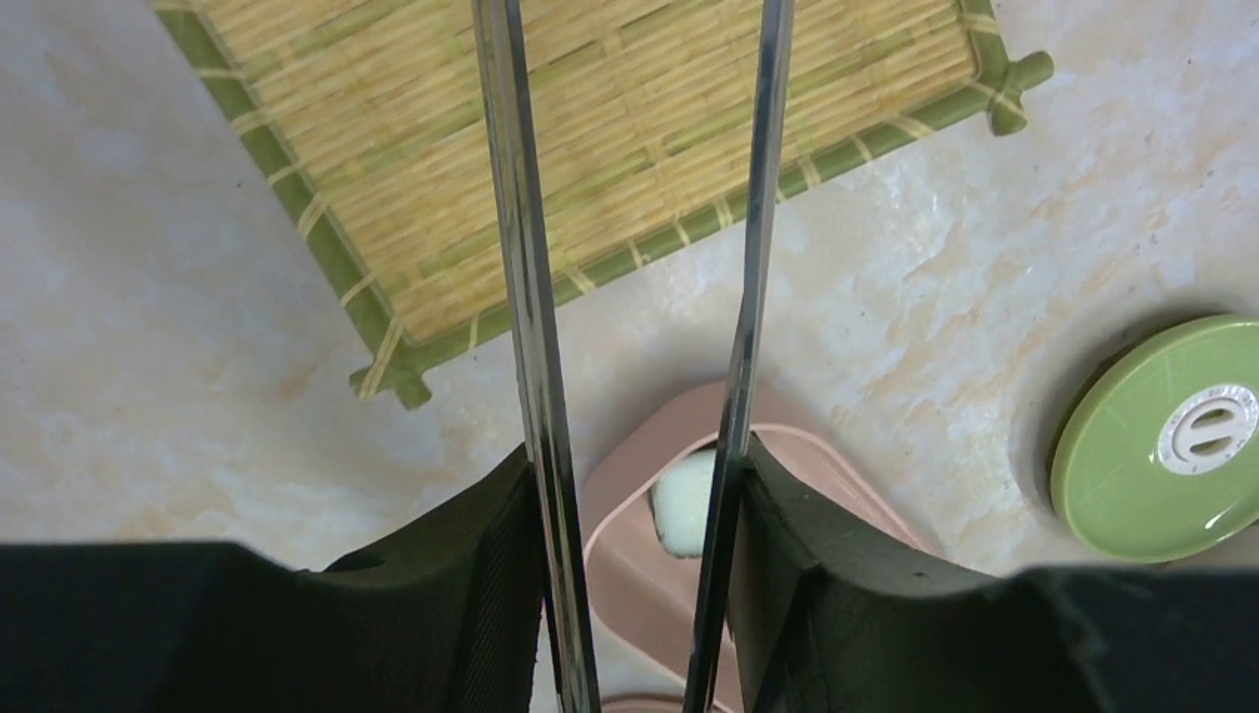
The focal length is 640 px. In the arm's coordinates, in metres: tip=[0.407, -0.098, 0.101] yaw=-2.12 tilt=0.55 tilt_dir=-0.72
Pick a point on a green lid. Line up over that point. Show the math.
Green lid: at (1155, 456)
Spot straight below the gripper: (615, 335)
Gap right in the picture: about 0.229 m
Gap up in the picture: about -0.059 m
Picture right, in the arm's axes = (cos(yaw), sin(yaw)) = (cos(-2.12), sin(-2.12)) = (-0.522, -0.853)
Picture up, in the arm's axes = (-sin(yaw), cos(yaw)) = (0.853, -0.522)
Move = gap right * picture right + gap up * picture up = 0.229 * (-0.522, -0.853) + (-0.059) * (0.853, -0.522) = (-0.170, -0.165) m
Target = tip + move = (0.407, -0.098) + (-0.170, -0.165) = (0.237, -0.263) m
Length of the move = sqrt((-0.170)^2 + (-0.165)^2) = 0.237 m
Lined up already (within 0.02 m)? 0.237 >= 0.02, so no
